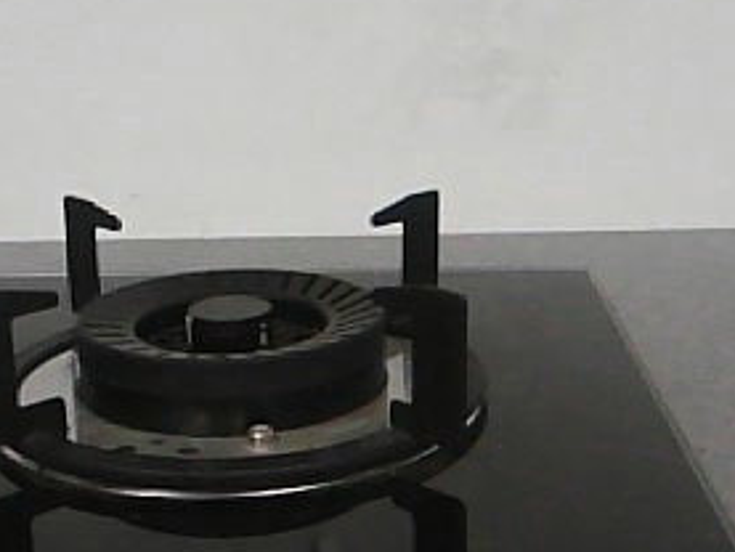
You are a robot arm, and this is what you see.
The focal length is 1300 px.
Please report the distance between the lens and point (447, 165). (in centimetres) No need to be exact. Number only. 73
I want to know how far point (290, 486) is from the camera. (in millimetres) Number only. 386
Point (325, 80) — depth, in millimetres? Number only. 716
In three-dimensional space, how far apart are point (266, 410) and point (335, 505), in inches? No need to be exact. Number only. 2
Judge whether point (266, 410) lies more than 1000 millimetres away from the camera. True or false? False
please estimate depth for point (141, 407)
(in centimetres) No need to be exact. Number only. 42
